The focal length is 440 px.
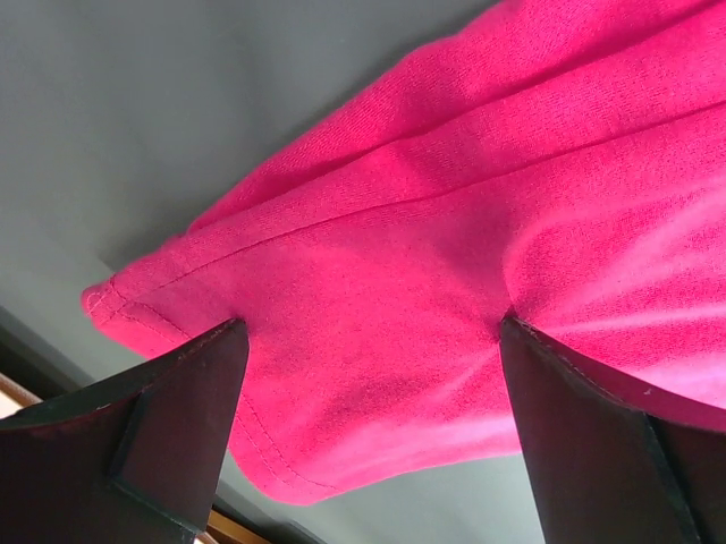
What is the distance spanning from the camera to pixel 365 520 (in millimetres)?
265

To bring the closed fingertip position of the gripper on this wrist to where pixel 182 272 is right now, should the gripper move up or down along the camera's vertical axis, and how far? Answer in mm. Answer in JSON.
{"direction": "up", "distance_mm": 19}

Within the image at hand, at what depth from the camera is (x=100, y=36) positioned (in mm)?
107

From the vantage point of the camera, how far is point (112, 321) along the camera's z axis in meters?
0.149

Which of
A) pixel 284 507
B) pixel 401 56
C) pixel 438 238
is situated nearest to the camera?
pixel 401 56

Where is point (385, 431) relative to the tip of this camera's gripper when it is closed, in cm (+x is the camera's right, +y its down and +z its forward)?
(0.5, 4.1, 1.7)

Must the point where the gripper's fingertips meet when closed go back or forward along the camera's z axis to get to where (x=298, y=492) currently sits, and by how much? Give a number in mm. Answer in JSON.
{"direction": "forward", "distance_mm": 47}

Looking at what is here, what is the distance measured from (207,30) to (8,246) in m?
0.114

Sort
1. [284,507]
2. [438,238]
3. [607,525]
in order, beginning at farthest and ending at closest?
1. [284,507]
2. [438,238]
3. [607,525]

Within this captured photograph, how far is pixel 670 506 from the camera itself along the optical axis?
63 millimetres

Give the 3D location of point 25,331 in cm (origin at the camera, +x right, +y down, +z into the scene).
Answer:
(-14.4, 2.5, 18.4)

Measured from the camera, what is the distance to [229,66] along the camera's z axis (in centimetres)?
10.7

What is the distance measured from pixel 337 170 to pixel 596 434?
83mm

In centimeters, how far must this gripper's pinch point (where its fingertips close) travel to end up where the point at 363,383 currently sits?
2.5

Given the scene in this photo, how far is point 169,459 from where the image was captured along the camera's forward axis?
0.307 feet

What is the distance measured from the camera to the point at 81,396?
0.277 ft

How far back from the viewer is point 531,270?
0.410 ft

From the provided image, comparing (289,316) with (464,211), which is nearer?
(464,211)

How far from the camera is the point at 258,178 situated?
0.401 feet

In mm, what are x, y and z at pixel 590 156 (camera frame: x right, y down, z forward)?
(52, -27, 104)

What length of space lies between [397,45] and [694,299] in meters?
0.106

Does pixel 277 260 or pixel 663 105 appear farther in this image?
pixel 277 260

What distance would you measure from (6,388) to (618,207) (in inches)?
8.58

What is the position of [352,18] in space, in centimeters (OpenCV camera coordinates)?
(-0.4, -5.7, 9.8)

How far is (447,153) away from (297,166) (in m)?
0.039

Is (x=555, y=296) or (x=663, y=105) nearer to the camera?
(x=663, y=105)

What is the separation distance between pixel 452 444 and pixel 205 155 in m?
0.138
